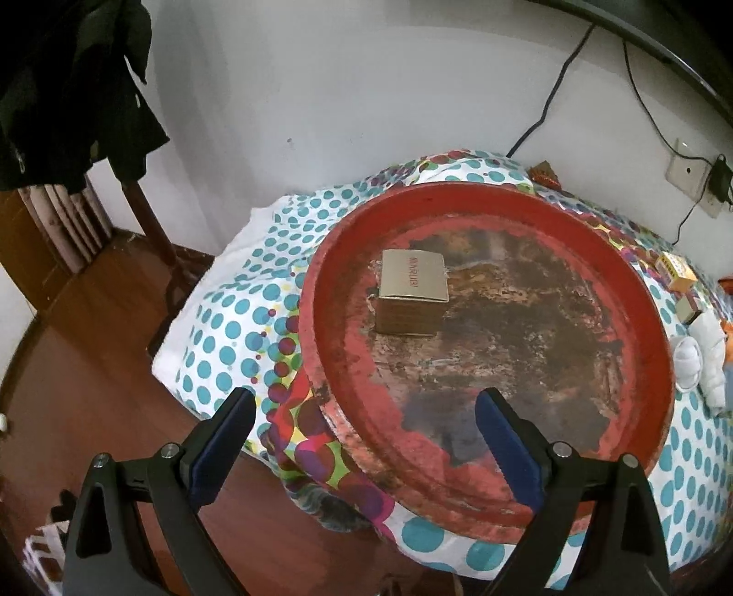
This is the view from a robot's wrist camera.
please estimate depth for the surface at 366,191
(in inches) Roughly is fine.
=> 20
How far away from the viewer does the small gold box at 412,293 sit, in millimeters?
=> 173
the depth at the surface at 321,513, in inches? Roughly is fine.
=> 12
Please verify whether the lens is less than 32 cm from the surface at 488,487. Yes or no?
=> yes
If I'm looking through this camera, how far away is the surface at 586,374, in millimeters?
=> 172
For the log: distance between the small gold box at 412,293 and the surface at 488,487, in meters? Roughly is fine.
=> 0.13
